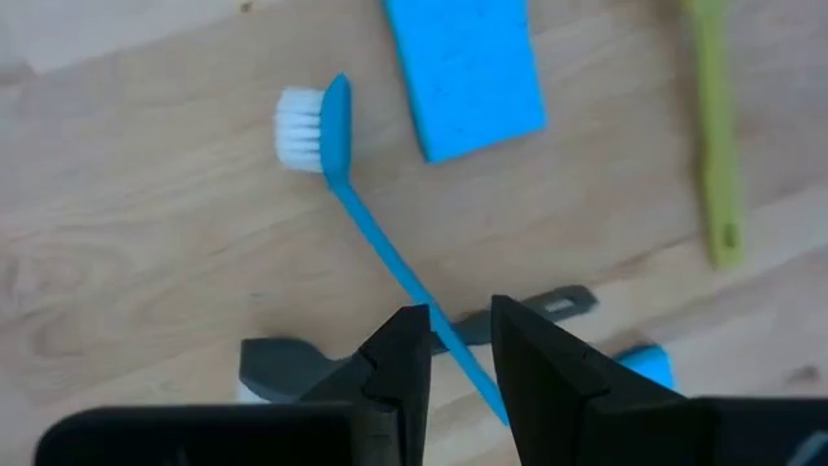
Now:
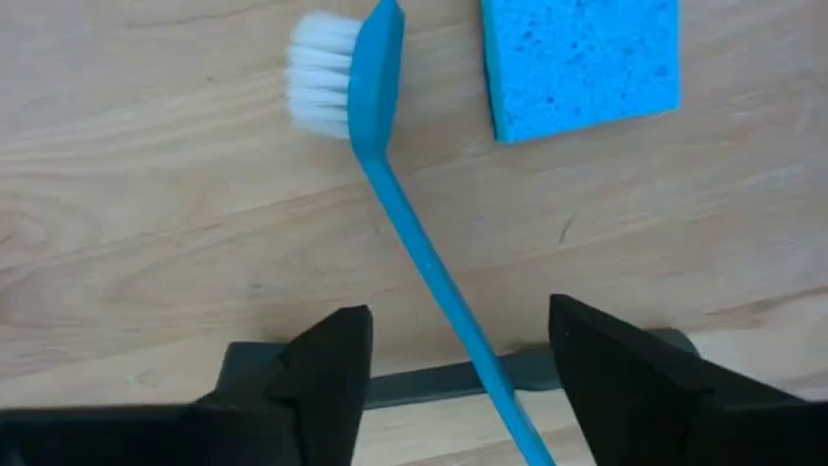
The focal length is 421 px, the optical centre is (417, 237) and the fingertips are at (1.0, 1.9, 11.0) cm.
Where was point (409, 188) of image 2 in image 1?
[369, 203]
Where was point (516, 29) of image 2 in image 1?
[429, 82]
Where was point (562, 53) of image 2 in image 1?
[463, 96]
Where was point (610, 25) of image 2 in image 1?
[492, 74]
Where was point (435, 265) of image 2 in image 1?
[396, 259]
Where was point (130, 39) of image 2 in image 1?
[146, 116]
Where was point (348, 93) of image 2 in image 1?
[320, 141]
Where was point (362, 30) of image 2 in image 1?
[325, 96]
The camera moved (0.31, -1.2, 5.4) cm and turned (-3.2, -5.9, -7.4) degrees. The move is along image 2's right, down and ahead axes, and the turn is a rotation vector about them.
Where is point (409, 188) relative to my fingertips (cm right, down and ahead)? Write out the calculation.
In image 1: (369, 203)
Lens distortion: small, but the parallax is too slight for a reliable depth
Estimated depth ≈ 16.1 cm
Right of the camera = (x - centre x) × depth / focal length = (409 - 417) × 16.1 / 421 = -0.3 cm
Down from the camera = (y - centre y) × depth / focal length = (188 - 237) × 16.1 / 421 = -1.9 cm
From the fingertips = (right, down, depth) - fingertips = (-0.3, -1.9, 16.1) - (1.0, 1.9, 11.0) = (-1.3, -3.8, 5.1) cm
Between the fingers? no
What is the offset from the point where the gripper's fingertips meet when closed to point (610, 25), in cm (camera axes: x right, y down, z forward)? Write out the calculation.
In image 1: (492, 74)
Lens distortion: small
Corrected for the turn = (492, 74) rotated by (3.2, 5.9, 7.4) degrees = (563, 56)
Parallax in x = 563 - 610 = -47 px
Pixels from centre = 563 - 417 = 146 px
Depth = (focal length × move right - pixels from centre × move ahead) / parallax = (421 × 0.31 - 146 × 5.4) / (-47) = (130.51 - 788.4) / (-47) = -657.89 / (-47) = 14.0 cm
Right of the camera = (x - centre x) × depth / focal length = (610 - 417) × 14.0 / 421 = 6.4 cm
Down from the camera = (y - centre y) × depth / focal length = (25 - 237) × 14.0 / 421 = -7.0 cm
From the fingertips = (right, down, depth) - fingertips = (6.4, -7.0, 14.0) - (1.0, 1.9, 11.0) = (5.4, -8.9, 3.0) cm
Between the fingers? no
